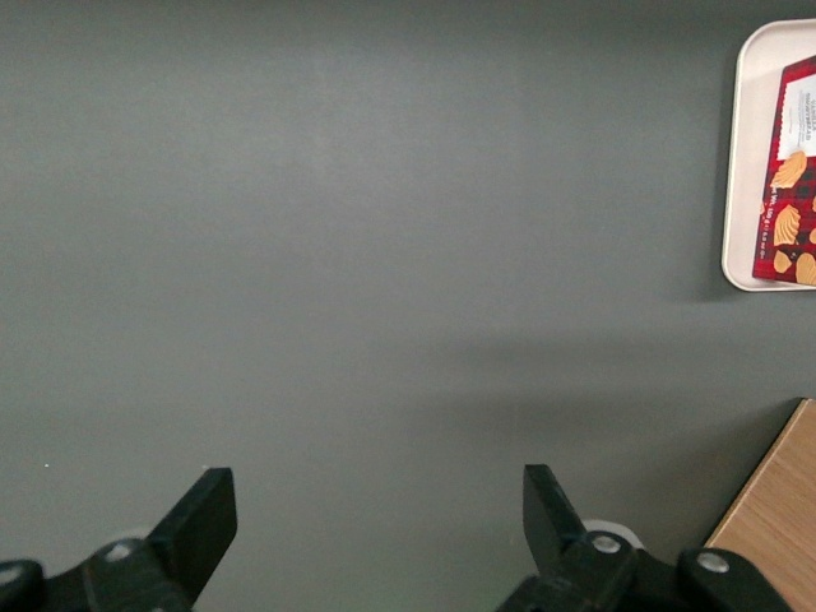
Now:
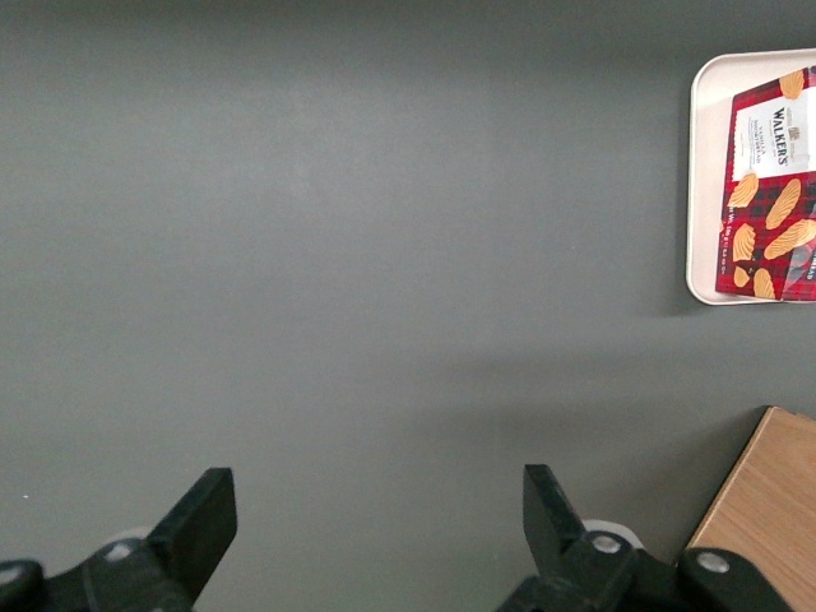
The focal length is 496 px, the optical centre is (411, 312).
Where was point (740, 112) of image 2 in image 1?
[790, 85]
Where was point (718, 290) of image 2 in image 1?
[755, 275]
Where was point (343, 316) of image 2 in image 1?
[362, 294]
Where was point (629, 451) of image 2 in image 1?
[653, 440]
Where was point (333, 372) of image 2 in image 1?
[351, 352]
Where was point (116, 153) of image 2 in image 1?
[133, 122]
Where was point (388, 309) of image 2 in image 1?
[408, 288]
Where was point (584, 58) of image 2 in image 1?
[623, 25]
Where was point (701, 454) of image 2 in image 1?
[729, 445]
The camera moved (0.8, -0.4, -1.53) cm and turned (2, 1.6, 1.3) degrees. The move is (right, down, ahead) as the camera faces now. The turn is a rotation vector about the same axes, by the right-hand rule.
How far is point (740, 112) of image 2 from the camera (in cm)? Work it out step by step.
Match in image 1: (790, 85)
Lens distortion: small
With the camera's turn undone = (790, 85) rotated by (-2, -1.6, -1.3) degrees = (758, 102)
Shift in x = 758 - 740 = 18 px
Pixels from centre = 758 - 411 = 347 px
Depth = (focal length · move right - pixels from centre · move ahead) / shift = (496 · 0.8 - 347 · (-1.53)) / 18 = (396.8 - (-530.91)) / 18 = 927.71 / 18 = 51.5 cm
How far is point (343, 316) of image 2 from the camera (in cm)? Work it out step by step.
Match in image 1: (362, 294)
Lens distortion: small
With the camera's turn undone = (362, 294) rotated by (-2, -1.6, -1.3) degrees = (348, 313)
Shift in x = 348 - 343 = 5 px, too small to triangulate
Depth ≈ 56.8 cm
